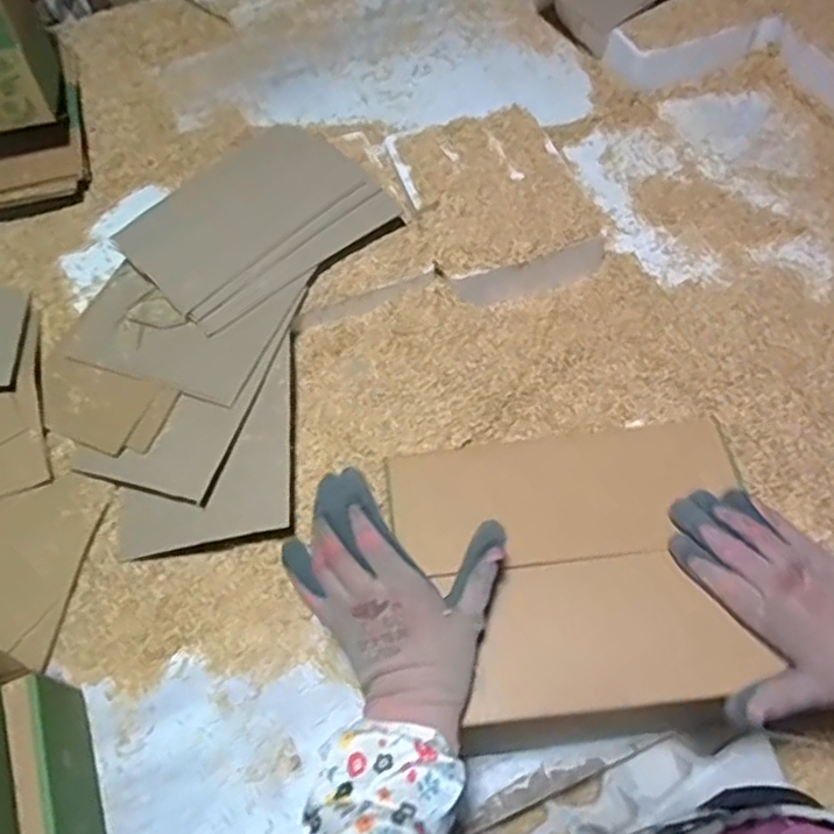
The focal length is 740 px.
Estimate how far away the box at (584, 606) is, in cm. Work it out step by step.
Opposite edges: (393, 530), (739, 481)
Real size ~ 23.2 cm
Size in pixels = sqrt((739 - 393)**2 + (530 - 481)**2) = 349 px
Distance from the camera = focal length * real size / size in pixels = 740 * 23.2 / 349 = 49.2 cm
